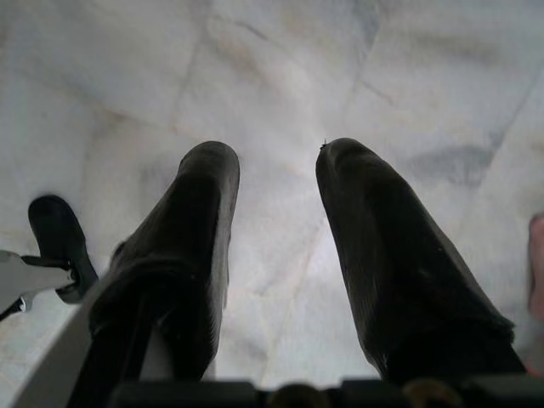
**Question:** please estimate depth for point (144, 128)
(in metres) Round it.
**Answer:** It's roughly 0.59 metres from the lens.

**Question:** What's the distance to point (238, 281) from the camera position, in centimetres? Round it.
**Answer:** It's 65 centimetres away.

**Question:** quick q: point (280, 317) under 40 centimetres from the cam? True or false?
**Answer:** False

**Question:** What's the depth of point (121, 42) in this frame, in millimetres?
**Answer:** About 577 millimetres from the camera.

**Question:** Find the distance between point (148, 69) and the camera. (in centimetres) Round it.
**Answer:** Roughly 59 centimetres.

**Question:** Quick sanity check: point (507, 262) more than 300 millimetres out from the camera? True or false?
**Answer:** True

